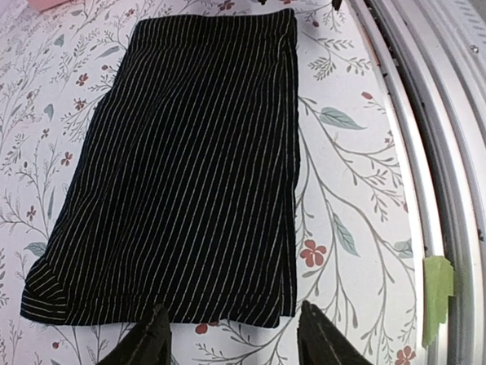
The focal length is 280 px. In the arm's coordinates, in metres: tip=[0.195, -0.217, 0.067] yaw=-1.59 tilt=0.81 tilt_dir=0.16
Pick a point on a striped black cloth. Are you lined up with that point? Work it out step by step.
Striped black cloth: at (176, 217)
Where the gripper would land if lowered straight down: (253, 301)
Gap right in the image ≈ -0.047 m
Gap up in the image ≈ 0.050 m
Image right, in the arm's axes = (cos(yaw), sin(yaw)) = (cos(-1.59), sin(-1.59)) = (-0.019, -1.000)
Image up, in the arm's axes = (-sin(yaw), cos(yaw)) = (1.000, -0.019)
Move = gap right × image right + gap up × image up = -0.047 × (-0.019, -1.000) + 0.050 × (1.000, -0.019) = (0.051, 0.046) m
New position = tip + move = (0.195, -0.217) + (0.051, 0.046) = (0.246, -0.171) m
Distance to move = √(0.051² + 0.046²) = 0.069 m
Lined up (within 0.02 m)? 0.069 ≥ 0.02, so no
